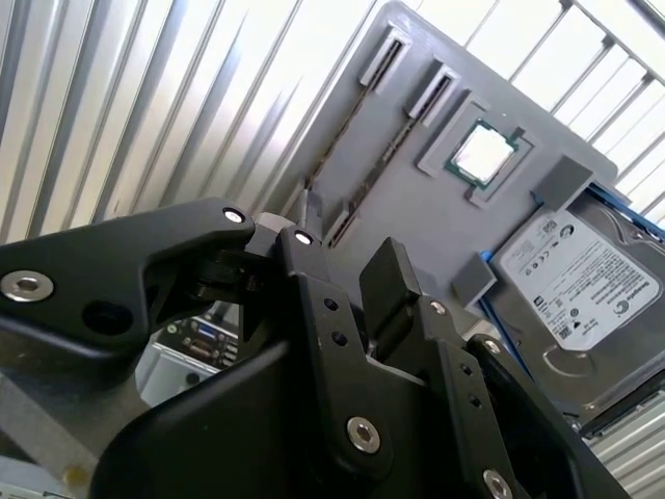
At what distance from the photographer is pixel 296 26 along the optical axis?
0.822ft

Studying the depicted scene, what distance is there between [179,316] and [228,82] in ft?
0.702

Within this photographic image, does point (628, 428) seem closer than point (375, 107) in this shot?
No

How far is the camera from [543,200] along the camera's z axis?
284 mm

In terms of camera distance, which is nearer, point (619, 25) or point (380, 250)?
point (380, 250)

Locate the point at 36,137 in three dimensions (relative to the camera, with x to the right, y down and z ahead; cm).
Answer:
(-20.7, -7.8, 28.6)

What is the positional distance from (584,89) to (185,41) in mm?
261

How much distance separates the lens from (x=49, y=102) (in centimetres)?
27.4

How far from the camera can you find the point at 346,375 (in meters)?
0.072

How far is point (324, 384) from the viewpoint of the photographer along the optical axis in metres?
0.067

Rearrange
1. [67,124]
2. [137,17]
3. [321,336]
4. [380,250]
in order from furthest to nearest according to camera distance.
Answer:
[67,124], [137,17], [380,250], [321,336]

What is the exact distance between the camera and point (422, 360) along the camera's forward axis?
0.100 meters

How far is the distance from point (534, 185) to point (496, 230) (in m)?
0.042

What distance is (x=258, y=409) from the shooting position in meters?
0.067

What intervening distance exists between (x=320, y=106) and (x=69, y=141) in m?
0.180

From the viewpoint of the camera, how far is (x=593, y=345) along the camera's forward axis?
21.7 centimetres

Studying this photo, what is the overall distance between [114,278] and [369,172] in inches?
9.37

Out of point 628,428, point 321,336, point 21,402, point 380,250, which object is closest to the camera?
point 21,402

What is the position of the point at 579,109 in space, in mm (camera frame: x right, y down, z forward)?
(169, -95, 277)

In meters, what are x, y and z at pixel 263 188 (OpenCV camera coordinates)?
(-0.050, -0.044, 0.303)

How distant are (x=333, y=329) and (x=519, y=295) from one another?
23.6 cm

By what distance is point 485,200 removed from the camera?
0.293 meters

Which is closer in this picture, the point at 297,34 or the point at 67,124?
the point at 297,34
